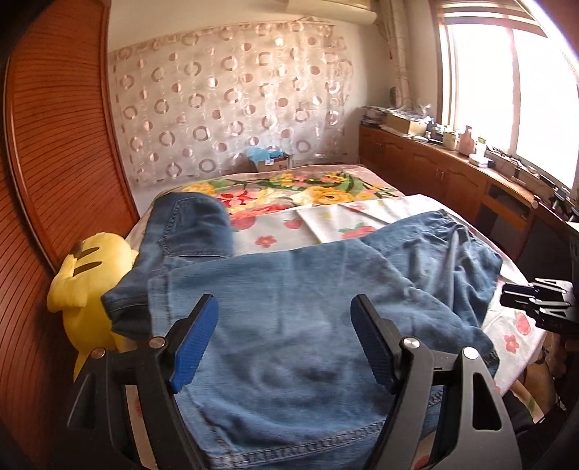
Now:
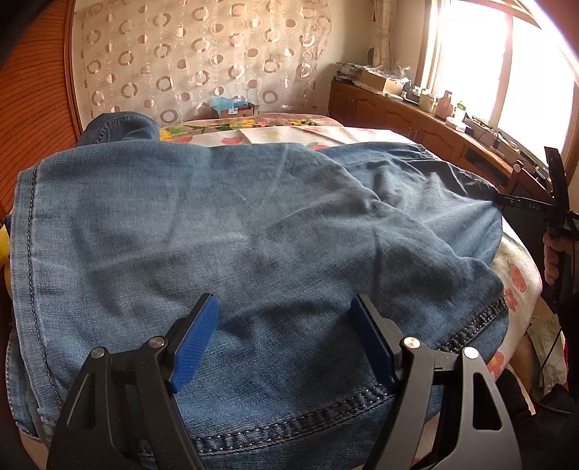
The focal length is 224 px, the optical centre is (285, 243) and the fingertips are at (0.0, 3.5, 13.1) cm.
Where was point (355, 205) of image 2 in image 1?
[397, 294]
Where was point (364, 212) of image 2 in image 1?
[404, 298]
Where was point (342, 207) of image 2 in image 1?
[389, 297]
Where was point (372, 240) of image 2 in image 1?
[410, 321]
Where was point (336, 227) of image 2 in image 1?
[386, 313]
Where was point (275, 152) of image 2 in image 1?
[339, 251]
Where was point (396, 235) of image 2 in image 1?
[425, 317]
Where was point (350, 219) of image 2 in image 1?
[395, 306]
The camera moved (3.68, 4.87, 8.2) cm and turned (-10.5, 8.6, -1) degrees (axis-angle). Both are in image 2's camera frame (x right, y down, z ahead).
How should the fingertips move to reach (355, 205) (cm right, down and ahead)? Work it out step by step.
In image 1: (397, 294)
Lens distortion: too large to triangulate
Depth ≈ 16.9 cm
Right of the camera ≈ 5.5 cm
Down from the camera ≈ -3.0 cm
Offset = (right, down, depth) - fingertips = (5.5, -3.0, 16.9) - (0.0, 3.5, 13.1) = (5.5, -6.5, 3.8) cm
If I closed now, would that point be between the fingertips? no
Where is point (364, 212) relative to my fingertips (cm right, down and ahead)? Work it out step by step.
In image 1: (404, 298)
Lens distortion: too large to triangulate
Depth ≈ 16.6 cm
Right of the camera ≈ 6.2 cm
Down from the camera ≈ -2.5 cm
Offset = (right, down, depth) - fingertips = (6.2, -2.5, 16.6) - (0.0, 3.5, 13.1) = (6.2, -6.0, 3.5) cm
If I closed now, would that point be between the fingertips? no
